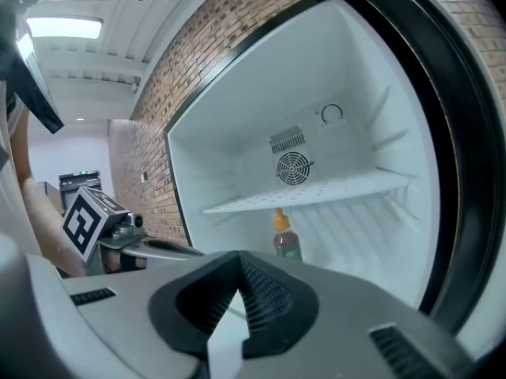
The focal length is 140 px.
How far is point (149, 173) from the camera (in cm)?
132.3
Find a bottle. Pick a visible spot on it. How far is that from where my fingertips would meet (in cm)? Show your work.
Where the fingertips would meet: pixel (229, 244), depth ≈ 10.7 cm
Bottle: pixel (288, 238), depth ≈ 26.1 cm
Forward = object depth − fingertip depth = 26.1 − 10.7 = 15.4 cm
Right of the fingertips ≈ 10.8 cm
Down from the fingertips ≈ 6.8 cm
Distance = √(forward² + right² + down²) = √(15.4² + 10.8² + 6.8²) = 20.0 cm
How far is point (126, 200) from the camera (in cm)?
238.3
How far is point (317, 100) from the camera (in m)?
0.254
